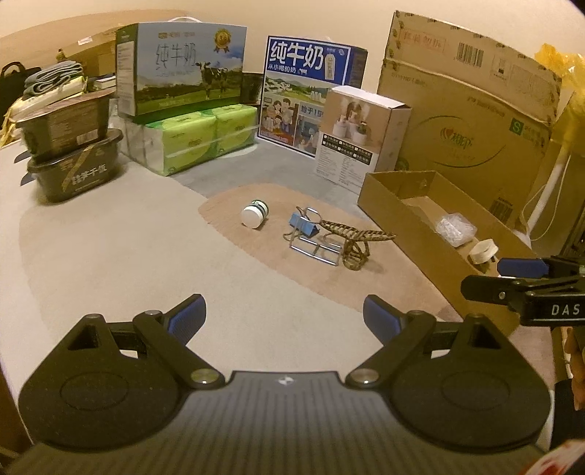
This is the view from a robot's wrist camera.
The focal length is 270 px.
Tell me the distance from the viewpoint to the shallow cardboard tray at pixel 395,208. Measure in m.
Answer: 0.388 m
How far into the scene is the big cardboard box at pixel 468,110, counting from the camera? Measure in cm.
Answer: 41.3 cm
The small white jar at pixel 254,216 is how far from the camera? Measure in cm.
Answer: 37.4 cm
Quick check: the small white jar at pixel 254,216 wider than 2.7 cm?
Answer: yes
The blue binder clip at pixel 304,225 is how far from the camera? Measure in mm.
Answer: 389 mm
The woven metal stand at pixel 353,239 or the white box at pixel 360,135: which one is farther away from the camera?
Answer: the white box
